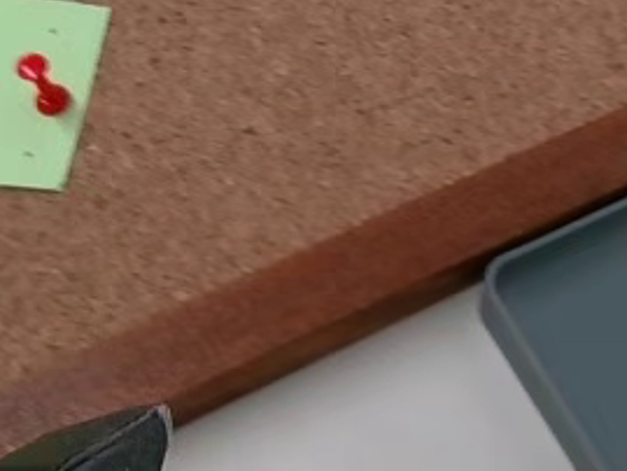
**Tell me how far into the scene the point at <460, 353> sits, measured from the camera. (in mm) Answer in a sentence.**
The camera is separated from the point at <460, 353> by 194 mm.

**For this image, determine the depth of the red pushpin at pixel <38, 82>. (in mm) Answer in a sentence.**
The red pushpin at pixel <38, 82> is at a depth of 200 mm.

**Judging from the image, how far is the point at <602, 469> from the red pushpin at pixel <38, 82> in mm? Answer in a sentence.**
The distance separating the point at <602, 469> and the red pushpin at pixel <38, 82> is roughly 139 mm.

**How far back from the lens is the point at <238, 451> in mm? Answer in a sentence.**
From the viewpoint of this photo, the point at <238, 451> is 183 mm away.

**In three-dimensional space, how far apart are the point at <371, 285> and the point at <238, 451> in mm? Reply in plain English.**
Straight-line distance, the point at <371, 285> to the point at <238, 451>: 43 mm.

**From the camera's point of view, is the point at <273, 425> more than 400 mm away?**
nope

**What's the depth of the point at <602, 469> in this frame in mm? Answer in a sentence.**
From the viewpoint of this photo, the point at <602, 469> is 173 mm away.

